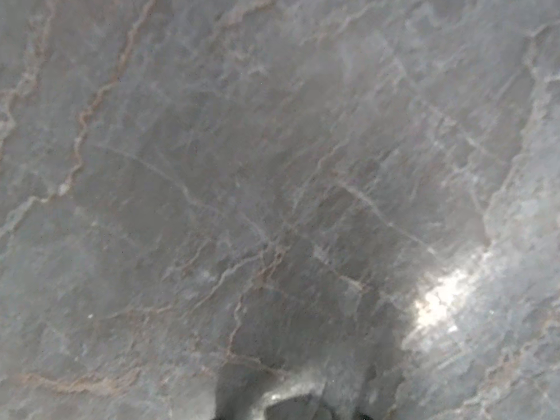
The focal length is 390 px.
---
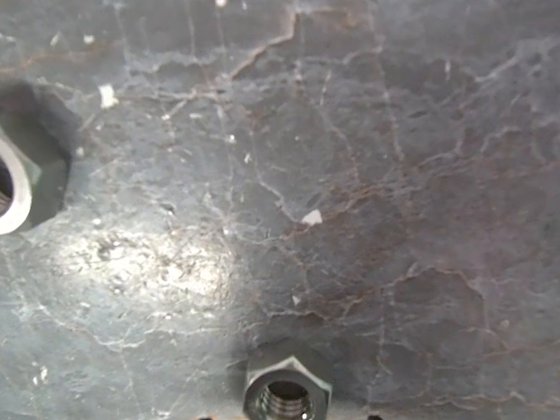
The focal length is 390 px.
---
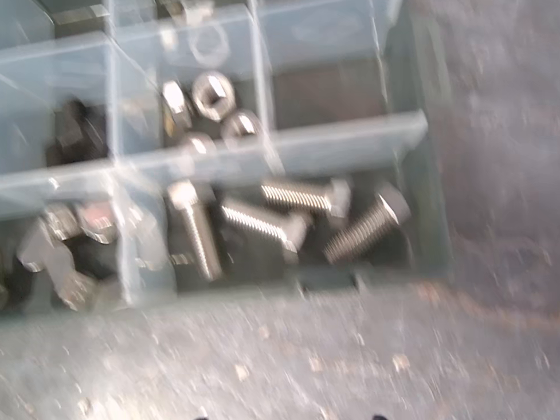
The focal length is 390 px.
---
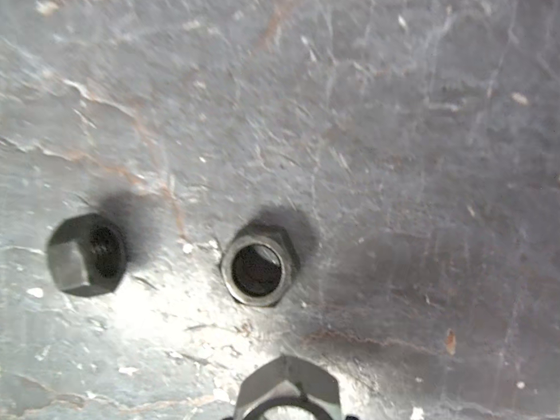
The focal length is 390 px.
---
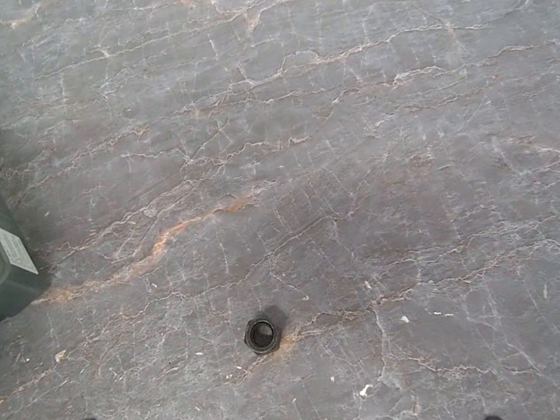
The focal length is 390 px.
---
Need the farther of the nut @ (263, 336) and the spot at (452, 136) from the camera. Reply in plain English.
It's the spot at (452, 136).
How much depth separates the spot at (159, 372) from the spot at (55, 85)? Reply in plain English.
Close to 112 mm.
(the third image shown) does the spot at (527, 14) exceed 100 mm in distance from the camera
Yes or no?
Yes
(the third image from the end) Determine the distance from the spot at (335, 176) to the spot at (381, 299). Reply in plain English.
I get 70 mm.
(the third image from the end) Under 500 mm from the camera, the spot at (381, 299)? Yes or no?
Yes
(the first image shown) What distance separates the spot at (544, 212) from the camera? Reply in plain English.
About 80 mm from the camera.
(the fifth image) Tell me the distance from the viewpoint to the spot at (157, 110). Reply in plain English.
Around 329 mm.
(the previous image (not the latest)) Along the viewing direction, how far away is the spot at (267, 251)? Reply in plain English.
I'd estimate 118 mm.
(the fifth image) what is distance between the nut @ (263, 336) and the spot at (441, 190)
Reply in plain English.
It comes to 152 mm.
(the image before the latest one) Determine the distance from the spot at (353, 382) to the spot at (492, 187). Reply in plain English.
They're about 70 mm apart.
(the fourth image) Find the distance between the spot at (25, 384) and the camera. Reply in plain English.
140 mm or so.
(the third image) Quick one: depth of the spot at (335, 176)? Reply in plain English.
Somewhere near 223 mm.
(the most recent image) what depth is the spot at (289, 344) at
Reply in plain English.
241 mm.
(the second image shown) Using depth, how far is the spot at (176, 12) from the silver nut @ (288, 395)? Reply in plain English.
roughly 90 mm
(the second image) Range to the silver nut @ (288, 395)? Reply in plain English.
Estimated at 102 mm.
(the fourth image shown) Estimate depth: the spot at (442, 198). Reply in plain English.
Close to 109 mm.
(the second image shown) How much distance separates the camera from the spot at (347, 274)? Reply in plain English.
Roughly 94 mm from the viewpoint.
